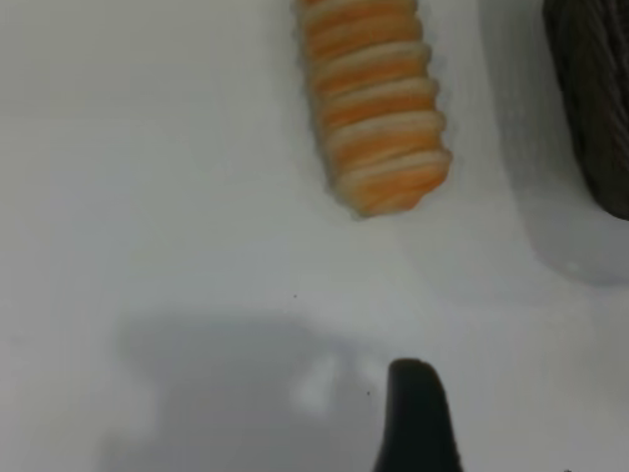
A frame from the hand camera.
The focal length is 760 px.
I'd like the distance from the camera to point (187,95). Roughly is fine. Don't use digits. forty-one centimetres
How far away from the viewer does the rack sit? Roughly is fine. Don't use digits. not visible
